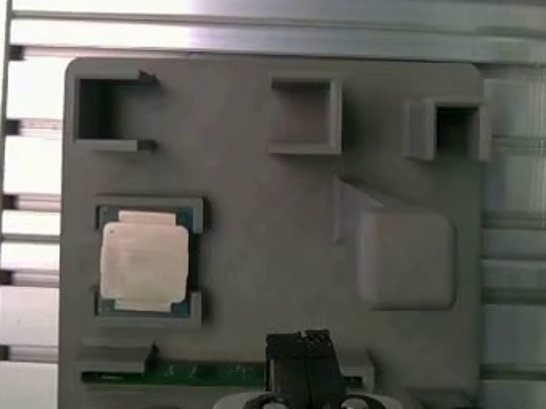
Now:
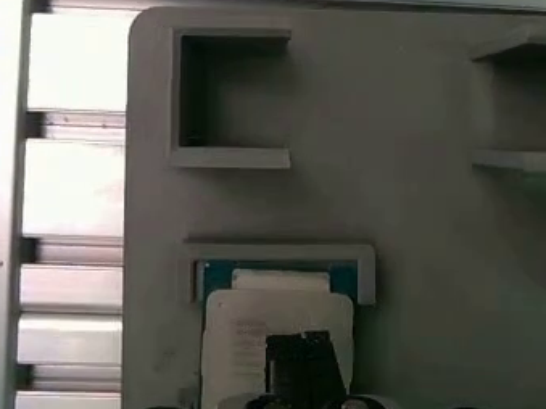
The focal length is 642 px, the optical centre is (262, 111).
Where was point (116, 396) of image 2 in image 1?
[56, 290]
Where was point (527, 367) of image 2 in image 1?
[306, 277]
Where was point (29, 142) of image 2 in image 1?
[8, 138]
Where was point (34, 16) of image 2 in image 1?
[11, 63]
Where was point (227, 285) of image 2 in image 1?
[116, 220]
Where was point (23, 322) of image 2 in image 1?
[4, 245]
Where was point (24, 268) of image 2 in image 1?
[5, 212]
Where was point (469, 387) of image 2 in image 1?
[269, 288]
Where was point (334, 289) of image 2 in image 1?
[178, 223]
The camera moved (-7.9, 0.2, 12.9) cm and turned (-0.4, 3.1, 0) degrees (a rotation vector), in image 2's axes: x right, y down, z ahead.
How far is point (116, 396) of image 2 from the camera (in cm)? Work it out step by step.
Match in image 1: (56, 290)
Lens distortion: small
With the camera's turn undone = (56, 290) rotated by (0.4, -3.1, 0) degrees = (17, 289)
Disparity in y = 289 - 396 = -107 px
Pixels from centre = 289 - 111 = 178 px
Depth = (focal length · move down - pixels from centre · move ahead) / disparity = (642 · 0.2 - 178 · 12.9) / (-107) = (128.4 - 2296.2) / (-107) = -2167.8 / (-107) = 20.3 cm
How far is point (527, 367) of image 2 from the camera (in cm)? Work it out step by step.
Match in image 1: (306, 277)
Lens distortion: small
With the camera's turn undone = (306, 277) rotated by (0.4, -3.1, 0) degrees = (271, 272)
Disparity in x = 271 - 527 = -256 px
Pixels from centre = 271 - 262 = 9 px
Depth = (focal length · move right - pixels from centre · move ahead) / disparity = (642 · (-7.9) - 9 · 12.9) / (-256) = (-5071.8 - 116.1) / (-256) = -5187.9 / (-256) = 20.3 cm
